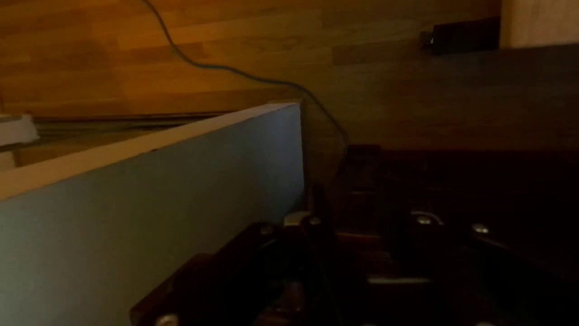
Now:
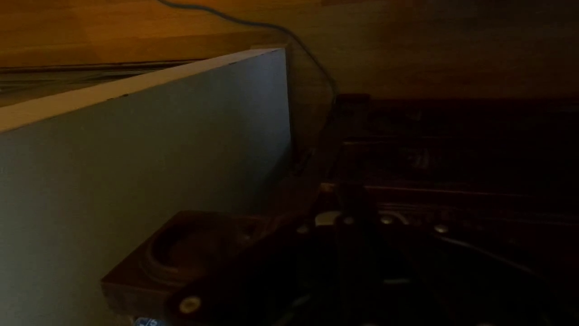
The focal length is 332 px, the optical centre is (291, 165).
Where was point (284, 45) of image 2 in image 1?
[299, 100]
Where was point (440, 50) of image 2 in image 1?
[446, 106]
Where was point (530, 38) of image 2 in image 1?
[533, 95]
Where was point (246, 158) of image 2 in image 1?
[259, 205]
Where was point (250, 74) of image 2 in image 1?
[266, 128]
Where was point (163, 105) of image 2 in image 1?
[185, 158]
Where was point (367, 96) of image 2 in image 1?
[377, 147]
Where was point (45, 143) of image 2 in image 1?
[83, 193]
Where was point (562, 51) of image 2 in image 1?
[565, 107]
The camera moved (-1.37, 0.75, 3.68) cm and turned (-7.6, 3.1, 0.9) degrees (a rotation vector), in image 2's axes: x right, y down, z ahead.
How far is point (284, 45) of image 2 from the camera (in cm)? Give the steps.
In image 1: (299, 100)
Lens distortion: small
Without the rotation = (299, 100) rotated by (7.6, -3.1, -0.9) degrees = (280, 53)
Parallax in y = 53 - 45 = 8 px, too small to triangulate
Depth: about 90.8 cm
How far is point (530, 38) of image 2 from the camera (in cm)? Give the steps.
In image 1: (533, 95)
Lens distortion: small
Without the rotation = (533, 95) rotated by (7.6, -3.1, -0.9) degrees = (513, 47)
Parallax in x = 513 - 530 = -17 px
Pixels from centre = 513 - 291 = 222 px
Depth = (focal length * move right - pixels from centre * move ahead) / parallax = (332 * (-1.37) - 222 * 3.68) / (-17) = (-454.84 - 816.96) / (-17) = -1271.8 / (-17) = 74.8 cm
